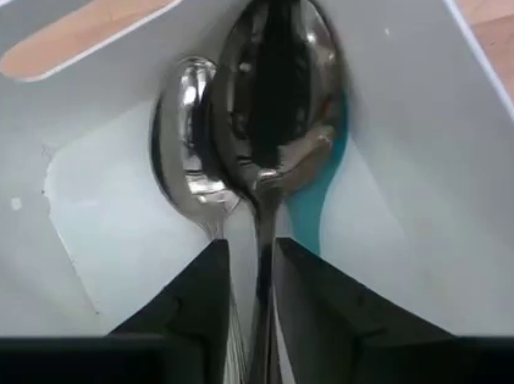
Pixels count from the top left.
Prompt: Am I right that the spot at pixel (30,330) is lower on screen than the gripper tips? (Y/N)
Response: Y.

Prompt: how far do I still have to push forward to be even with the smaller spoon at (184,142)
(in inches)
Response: 1.3 inches.

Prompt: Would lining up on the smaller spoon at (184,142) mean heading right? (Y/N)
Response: N.

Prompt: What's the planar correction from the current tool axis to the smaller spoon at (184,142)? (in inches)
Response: Left 0.9 inches, then up 1.0 inches.

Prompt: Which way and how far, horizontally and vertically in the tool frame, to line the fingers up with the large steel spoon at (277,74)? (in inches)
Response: Right 0.3 inches, then up 1.8 inches.

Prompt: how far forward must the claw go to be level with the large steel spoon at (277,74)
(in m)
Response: 0.035 meters.

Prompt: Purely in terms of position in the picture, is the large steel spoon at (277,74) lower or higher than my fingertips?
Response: Higher.

